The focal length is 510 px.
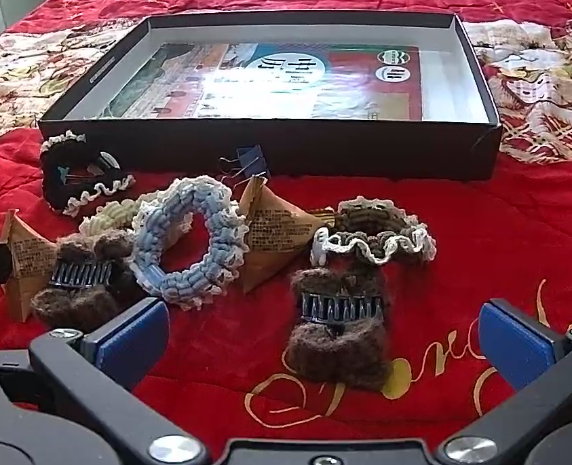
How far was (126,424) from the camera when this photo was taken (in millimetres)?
65

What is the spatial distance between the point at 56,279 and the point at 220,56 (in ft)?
0.99

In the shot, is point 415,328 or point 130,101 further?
point 130,101

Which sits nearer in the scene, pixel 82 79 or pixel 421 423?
pixel 421 423

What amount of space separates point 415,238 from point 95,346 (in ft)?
0.60

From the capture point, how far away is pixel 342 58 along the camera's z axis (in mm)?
440

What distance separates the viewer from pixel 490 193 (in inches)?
11.66

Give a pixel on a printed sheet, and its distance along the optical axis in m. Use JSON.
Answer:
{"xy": [261, 79], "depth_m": 0.422}

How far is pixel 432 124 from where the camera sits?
0.28m

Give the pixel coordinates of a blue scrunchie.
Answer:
[186, 252]

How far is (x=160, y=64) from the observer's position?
1.515 ft

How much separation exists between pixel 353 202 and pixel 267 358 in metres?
0.10

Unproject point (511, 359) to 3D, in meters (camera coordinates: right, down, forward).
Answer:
(0.052, 0.031, 0.109)

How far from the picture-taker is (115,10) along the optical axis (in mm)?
634

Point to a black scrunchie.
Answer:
(81,174)

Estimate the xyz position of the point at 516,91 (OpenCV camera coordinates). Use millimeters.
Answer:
(196, -118, 389)

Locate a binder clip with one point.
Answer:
(251,163)

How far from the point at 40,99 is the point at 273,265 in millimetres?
345

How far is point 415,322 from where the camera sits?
23.2 cm

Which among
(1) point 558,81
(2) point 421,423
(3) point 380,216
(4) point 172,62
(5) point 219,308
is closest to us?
(2) point 421,423

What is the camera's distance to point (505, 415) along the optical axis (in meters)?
0.06
